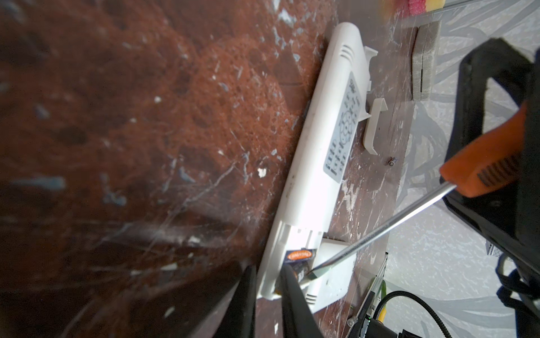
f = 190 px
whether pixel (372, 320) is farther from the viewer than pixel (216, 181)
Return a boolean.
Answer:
true
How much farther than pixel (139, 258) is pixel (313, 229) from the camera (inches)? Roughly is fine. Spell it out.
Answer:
two inches
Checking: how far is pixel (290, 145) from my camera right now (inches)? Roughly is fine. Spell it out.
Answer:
four inches
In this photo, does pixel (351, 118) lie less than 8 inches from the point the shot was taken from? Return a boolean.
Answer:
true
